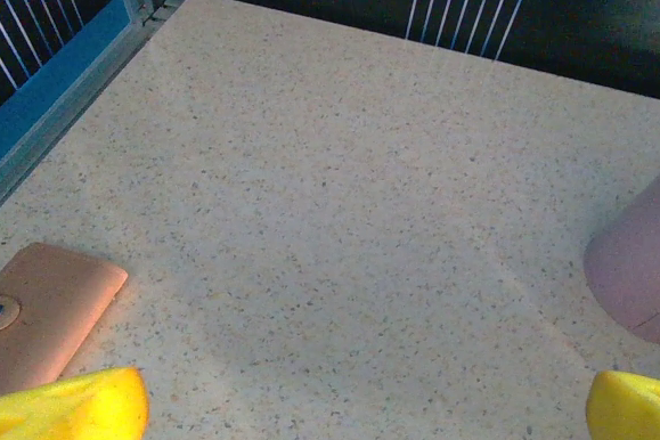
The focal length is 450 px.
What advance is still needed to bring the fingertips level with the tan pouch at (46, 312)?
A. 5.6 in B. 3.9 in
A. 5.6 in
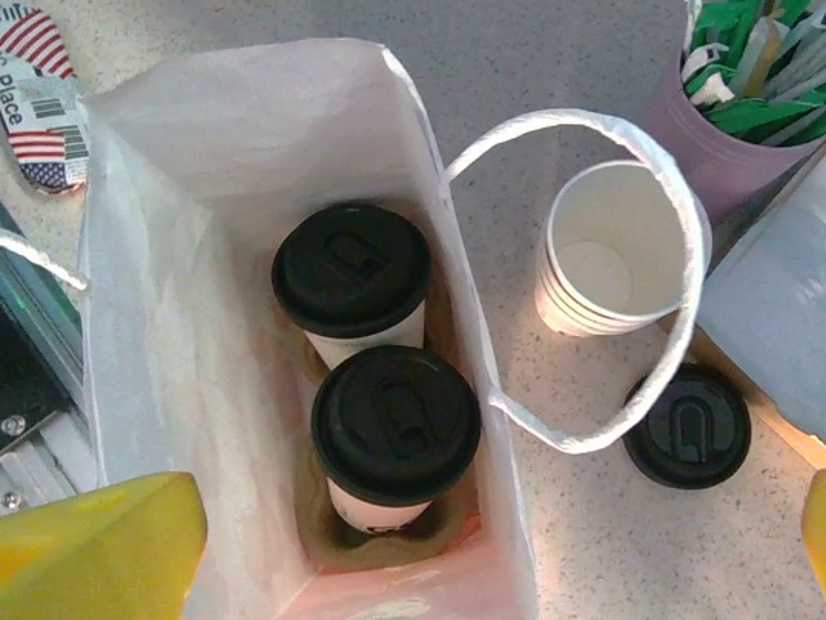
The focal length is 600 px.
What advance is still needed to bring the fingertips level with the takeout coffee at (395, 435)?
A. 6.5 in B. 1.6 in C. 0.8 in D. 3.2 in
A. 6.5 in
